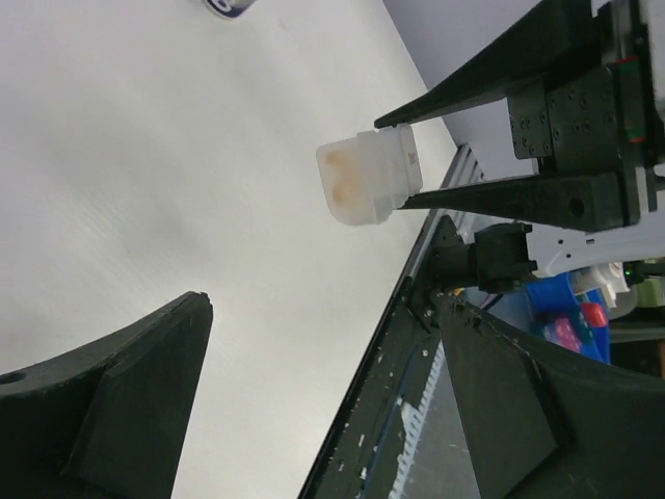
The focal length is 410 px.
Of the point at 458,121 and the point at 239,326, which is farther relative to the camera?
the point at 458,121

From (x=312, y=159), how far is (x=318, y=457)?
1.017 ft

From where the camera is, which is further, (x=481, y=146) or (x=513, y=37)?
(x=481, y=146)

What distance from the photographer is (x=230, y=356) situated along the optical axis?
1.116ft

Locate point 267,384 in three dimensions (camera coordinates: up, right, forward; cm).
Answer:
(-11.8, -5.9, 36.2)

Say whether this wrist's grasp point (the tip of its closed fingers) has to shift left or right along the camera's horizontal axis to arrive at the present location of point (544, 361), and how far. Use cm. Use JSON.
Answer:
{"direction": "right", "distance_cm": 4.7}

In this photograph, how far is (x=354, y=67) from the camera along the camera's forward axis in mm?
550

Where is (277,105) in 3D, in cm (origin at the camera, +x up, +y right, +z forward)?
(15.4, -5.9, 43.0)

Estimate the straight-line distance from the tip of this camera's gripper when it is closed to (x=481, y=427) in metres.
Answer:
0.066

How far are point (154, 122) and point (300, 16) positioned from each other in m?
0.260

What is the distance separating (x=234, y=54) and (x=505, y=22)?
45.9cm

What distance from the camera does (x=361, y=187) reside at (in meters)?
0.174

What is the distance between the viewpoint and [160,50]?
0.338 meters

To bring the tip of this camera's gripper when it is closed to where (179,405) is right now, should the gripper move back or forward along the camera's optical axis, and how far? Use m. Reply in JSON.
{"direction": "back", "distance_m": 0.030}

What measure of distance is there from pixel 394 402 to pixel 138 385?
0.439 meters

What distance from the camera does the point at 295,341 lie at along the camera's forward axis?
39.4 cm

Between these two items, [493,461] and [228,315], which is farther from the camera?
[228,315]

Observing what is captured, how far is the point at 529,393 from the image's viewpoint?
0.269ft

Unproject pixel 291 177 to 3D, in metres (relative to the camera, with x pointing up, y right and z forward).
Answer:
(0.078, -0.044, 0.427)

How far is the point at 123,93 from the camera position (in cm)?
30.9

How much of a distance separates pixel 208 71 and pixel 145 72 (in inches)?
2.44

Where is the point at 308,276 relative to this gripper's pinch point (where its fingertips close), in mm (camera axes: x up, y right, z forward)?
(-7, -23, 271)

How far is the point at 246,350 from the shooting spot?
1.154 feet

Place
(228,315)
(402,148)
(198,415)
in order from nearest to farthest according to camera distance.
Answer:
(402,148) < (198,415) < (228,315)

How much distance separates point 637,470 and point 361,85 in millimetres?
560

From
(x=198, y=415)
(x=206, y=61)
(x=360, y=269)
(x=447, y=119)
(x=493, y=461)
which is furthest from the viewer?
(x=447, y=119)

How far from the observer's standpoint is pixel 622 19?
5.59 inches
